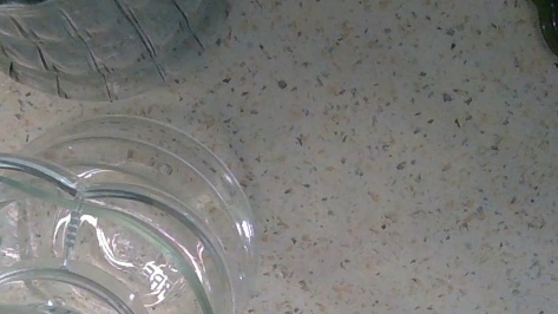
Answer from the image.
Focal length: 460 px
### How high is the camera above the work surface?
~19.6 cm

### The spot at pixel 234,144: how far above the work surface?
~0.0 cm

